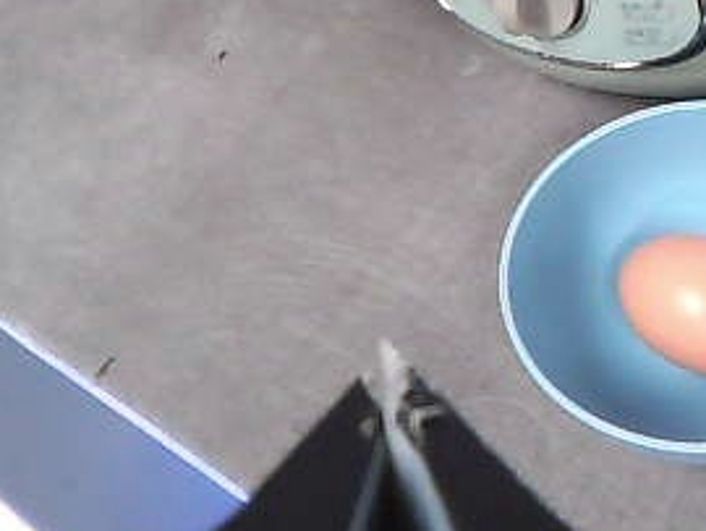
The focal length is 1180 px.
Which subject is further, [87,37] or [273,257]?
[87,37]

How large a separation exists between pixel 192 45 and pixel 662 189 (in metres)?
0.250

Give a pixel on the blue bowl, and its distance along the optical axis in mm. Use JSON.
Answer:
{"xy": [613, 200], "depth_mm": 401}

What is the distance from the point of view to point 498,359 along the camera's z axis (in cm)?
42.3

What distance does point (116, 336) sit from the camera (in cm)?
48.2

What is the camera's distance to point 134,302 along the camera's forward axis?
48.8cm

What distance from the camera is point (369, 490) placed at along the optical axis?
4.22 inches

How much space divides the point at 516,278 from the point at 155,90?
23.7 cm

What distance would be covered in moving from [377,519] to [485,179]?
0.358 meters

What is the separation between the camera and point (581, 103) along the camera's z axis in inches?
18.36

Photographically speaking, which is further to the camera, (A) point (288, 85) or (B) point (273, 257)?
(A) point (288, 85)

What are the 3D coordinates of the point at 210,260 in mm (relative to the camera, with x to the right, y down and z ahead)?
(-58, -2, 487)

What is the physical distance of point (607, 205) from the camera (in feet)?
1.316

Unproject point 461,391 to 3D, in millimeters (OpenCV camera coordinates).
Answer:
(39, 45, 422)

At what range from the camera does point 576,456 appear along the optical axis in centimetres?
39.7

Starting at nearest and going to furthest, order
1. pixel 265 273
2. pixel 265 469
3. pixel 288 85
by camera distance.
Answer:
pixel 265 469 → pixel 265 273 → pixel 288 85

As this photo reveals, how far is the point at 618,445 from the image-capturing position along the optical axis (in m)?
0.393

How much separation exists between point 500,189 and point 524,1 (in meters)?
0.093
